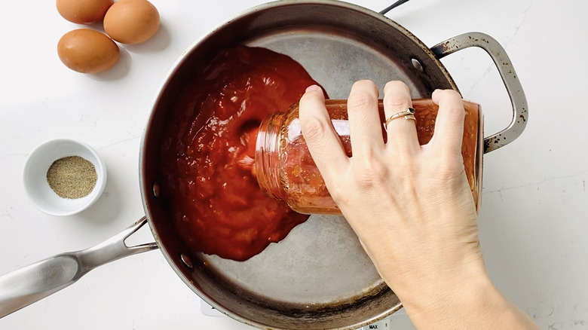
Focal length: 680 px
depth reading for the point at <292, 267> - 593 mm
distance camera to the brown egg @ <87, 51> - 595 mm
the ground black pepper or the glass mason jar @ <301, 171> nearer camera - the glass mason jar
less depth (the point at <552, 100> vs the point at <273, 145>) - the point at <273, 145>
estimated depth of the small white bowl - 617 mm
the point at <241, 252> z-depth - 586 mm
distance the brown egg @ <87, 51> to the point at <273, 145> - 198 mm
